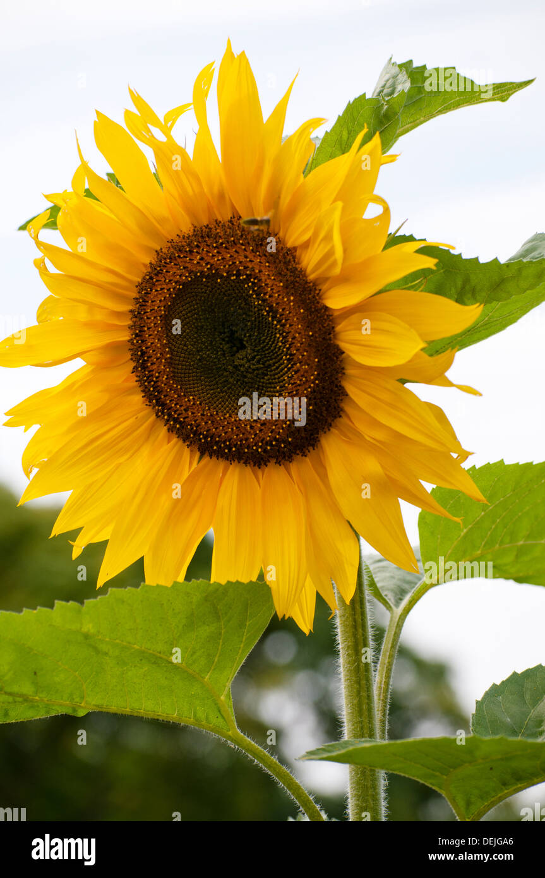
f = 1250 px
Is the dark brown seed disc small enough across to fit a 3 inches opening?
Answer: No
Looking at the picture, what's the actual width of the yellow petal located at (366, 496)?
Answer: 1.0 inches
I need the actual distance from the dark brown seed disc located at (235, 346) to the green leaf located at (405, 105), not the on-screen one.
Answer: 5.9 inches
wondering how long the yellow petal located at (366, 496) is
Answer: 3.1 inches
